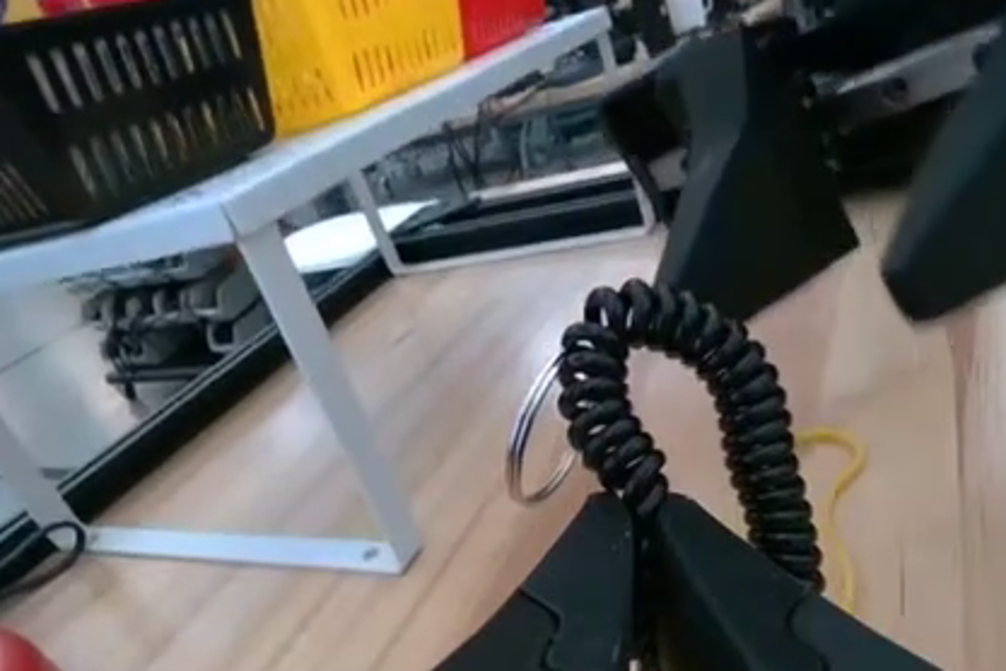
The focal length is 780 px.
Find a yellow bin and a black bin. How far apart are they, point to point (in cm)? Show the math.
Yellow bin: pixel (358, 18), depth ≈ 29.6 cm
Black bin: pixel (47, 119), depth ≈ 21.6 cm
Offset in the image plane ≈ 9.4 cm
Depth offset = 29.6 - 21.6 = 8.0 cm
Total distance = √(offset in the image plane² + depth offset²) = √(9.4² + 8.0²) = 12.3 cm
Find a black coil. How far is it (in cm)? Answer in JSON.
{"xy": [642, 317], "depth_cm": 11.0}
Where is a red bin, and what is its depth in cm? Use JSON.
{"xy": [486, 8], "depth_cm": 38.4}
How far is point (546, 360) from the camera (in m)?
0.390
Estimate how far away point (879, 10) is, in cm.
16.1
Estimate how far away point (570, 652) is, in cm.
6.4
